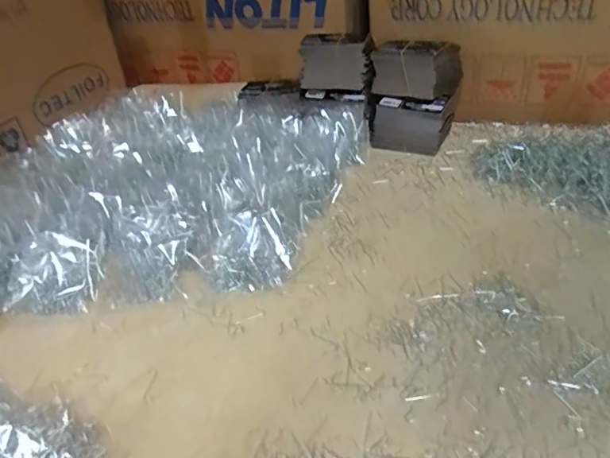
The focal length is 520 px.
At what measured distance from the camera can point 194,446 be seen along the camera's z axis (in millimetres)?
401

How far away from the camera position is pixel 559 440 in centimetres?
38.0

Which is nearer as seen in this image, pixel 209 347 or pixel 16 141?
pixel 209 347

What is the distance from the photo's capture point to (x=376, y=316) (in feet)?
1.616

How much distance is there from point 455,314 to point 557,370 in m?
0.097

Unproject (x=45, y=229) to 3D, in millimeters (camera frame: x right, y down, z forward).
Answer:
(-290, 0, 577)

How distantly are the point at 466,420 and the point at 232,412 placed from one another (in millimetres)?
186

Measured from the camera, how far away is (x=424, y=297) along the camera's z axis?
0.507 m

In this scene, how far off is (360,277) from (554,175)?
0.281 meters

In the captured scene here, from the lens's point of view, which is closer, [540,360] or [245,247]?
[540,360]

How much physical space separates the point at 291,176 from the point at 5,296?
1.136ft

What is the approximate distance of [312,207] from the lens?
61.9 cm

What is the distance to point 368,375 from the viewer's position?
440mm

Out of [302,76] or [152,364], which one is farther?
[302,76]

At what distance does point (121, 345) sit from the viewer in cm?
49.5

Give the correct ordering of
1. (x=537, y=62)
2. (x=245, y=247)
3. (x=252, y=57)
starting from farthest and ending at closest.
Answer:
(x=252, y=57), (x=537, y=62), (x=245, y=247)

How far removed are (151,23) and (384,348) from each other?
0.726 m

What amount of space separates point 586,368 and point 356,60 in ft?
1.624

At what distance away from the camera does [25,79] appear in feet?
2.468

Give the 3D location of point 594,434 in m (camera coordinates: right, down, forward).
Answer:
(0.214, 0.151, 0.381)

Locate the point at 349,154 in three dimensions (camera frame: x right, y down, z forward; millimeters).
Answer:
(61, -101, 701)

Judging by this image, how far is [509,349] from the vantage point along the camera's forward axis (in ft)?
1.470

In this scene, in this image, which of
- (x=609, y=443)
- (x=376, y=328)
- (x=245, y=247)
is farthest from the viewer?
(x=245, y=247)
